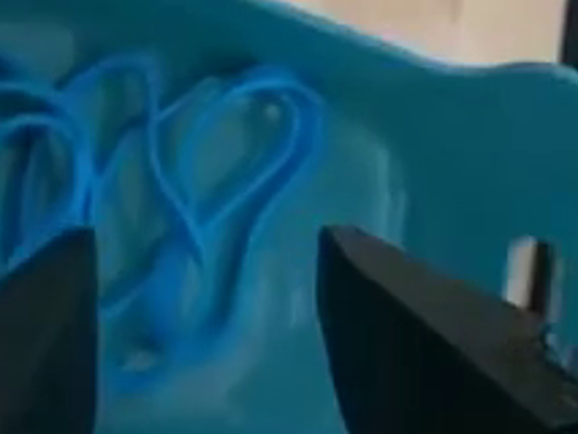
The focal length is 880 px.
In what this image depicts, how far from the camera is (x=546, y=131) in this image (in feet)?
0.676

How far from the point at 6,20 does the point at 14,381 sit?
0.121m

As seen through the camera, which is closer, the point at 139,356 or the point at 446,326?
the point at 446,326

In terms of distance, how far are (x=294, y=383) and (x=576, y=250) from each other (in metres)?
0.071

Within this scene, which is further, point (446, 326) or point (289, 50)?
point (289, 50)

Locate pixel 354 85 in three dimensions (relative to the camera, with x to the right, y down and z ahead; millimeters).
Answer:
(14, -31, 207)

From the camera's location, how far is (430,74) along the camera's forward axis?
0.201 metres

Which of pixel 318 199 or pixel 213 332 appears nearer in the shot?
pixel 213 332

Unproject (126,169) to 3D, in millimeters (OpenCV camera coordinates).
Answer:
(-36, -10, 190)

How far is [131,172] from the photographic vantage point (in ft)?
0.627

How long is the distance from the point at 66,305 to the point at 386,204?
0.163m

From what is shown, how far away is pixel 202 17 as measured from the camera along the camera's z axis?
0.580 feet

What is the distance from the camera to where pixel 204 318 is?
20.5cm

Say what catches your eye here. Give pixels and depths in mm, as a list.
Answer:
- blue basket [440, 172]: 229 mm

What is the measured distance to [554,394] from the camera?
0.071 meters

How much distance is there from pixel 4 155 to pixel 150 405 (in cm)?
6.5

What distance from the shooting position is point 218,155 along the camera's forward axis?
20.6cm

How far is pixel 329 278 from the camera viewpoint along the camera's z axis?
0.105 metres
